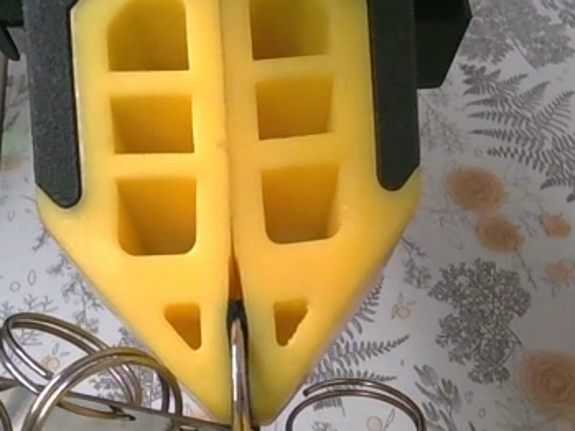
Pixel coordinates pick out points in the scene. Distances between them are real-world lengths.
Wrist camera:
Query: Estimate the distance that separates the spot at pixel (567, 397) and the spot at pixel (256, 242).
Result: 32.0 centimetres
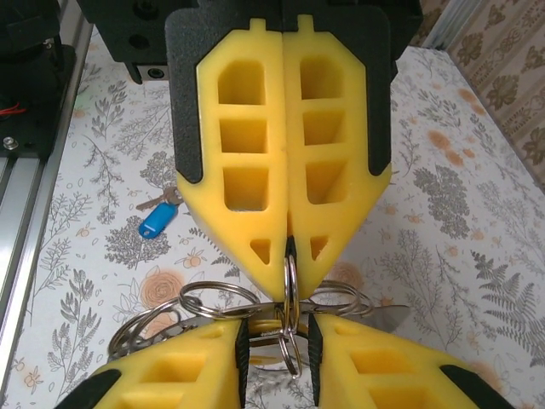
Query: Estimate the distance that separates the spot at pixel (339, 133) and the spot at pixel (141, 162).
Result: 36.1 centimetres
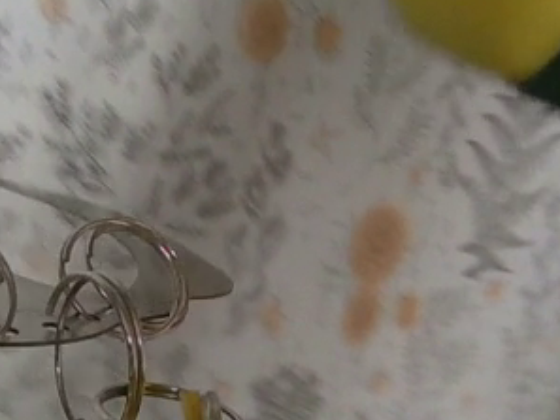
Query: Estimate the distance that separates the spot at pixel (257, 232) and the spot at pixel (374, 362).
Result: 12.9 centimetres
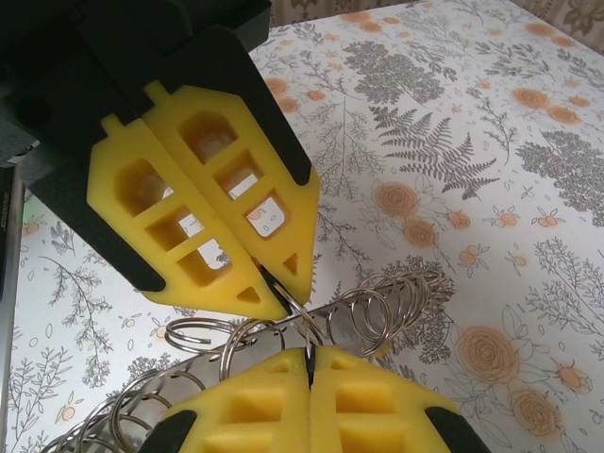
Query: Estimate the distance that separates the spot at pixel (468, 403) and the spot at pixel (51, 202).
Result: 25.4 centimetres
